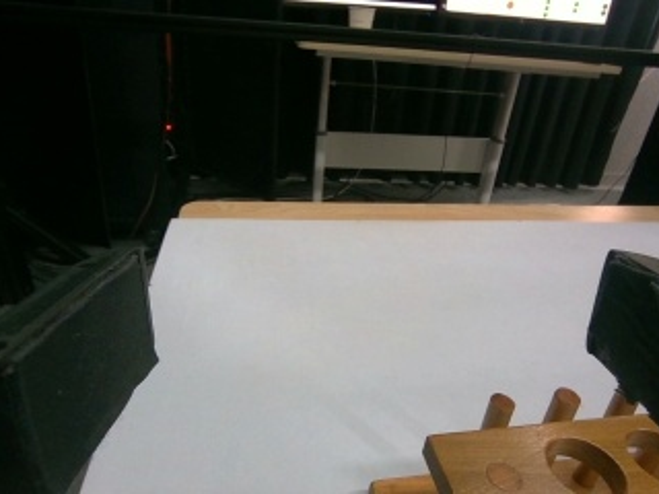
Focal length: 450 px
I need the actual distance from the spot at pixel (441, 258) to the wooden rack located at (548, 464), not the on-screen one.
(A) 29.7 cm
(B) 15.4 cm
(A)
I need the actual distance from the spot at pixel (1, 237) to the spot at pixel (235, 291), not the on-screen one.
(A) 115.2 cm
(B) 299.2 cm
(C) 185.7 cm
(A)
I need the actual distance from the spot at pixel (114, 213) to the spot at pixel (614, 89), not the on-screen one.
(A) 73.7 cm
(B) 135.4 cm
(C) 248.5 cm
(C)
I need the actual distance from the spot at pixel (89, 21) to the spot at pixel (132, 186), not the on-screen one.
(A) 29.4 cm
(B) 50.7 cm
(B)
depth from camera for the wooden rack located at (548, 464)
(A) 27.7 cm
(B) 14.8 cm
(B)
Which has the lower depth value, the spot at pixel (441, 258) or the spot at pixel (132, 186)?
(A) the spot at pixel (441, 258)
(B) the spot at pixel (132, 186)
(A)
